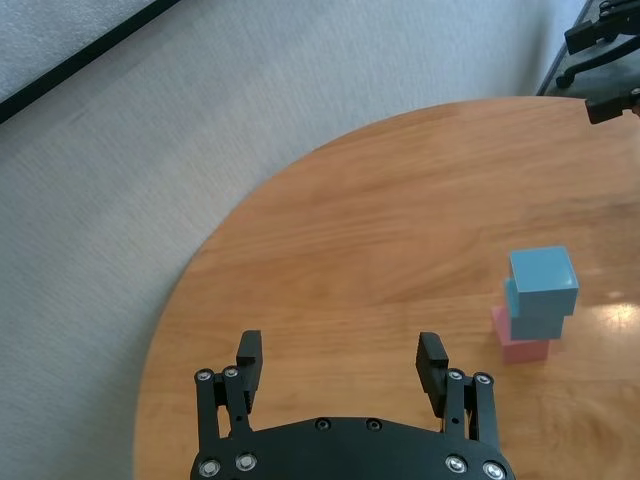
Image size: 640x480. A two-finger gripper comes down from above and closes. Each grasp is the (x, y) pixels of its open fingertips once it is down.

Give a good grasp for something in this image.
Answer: [[488, 305], [590, 293]]

